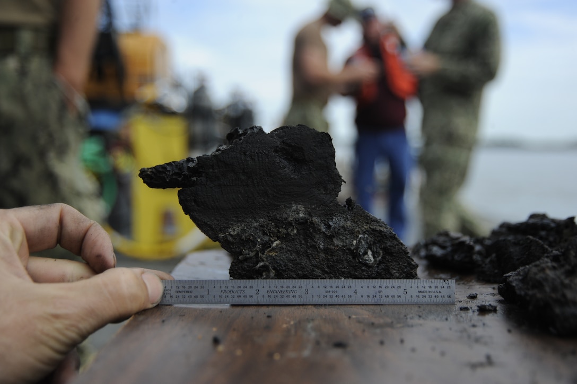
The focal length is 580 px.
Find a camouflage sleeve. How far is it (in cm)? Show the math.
Pixel: (476, 60)
Edge pixels: (454, 86), (498, 24)
Size in pixels = √((498 − 454)² + (86 − 24)²) = 76 px
Real size ≈ 49.7 cm
Distance from the camera = focal length × real size ÷ size in pixels = 580 × 49.7 ÷ 76 = 379.3 cm
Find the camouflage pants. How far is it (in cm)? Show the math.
Pixel: (446, 172)
Edge pixels: (445, 229), (447, 112)
Size in pixels = √((447 − 445)² + (229 − 112)²) = 117 px
Real size ≈ 83.0 cm
Distance from the camera = focal length × real size ÷ size in pixels = 580 × 83.0 ÷ 117 = 411.5 cm
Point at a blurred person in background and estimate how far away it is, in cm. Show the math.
Pixel: (381, 121)
Edge pixels: (371, 8), (397, 235)
Size in pixels = √((397 − 371)² + (235 − 8)²) = 228 px
Real size ≈ 144.6 cm
Distance from the camera = focal length × real size ÷ size in pixels = 580 × 144.6 ÷ 228 = 367.8 cm
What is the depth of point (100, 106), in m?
5.824
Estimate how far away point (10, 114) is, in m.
2.738
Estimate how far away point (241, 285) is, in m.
2.010
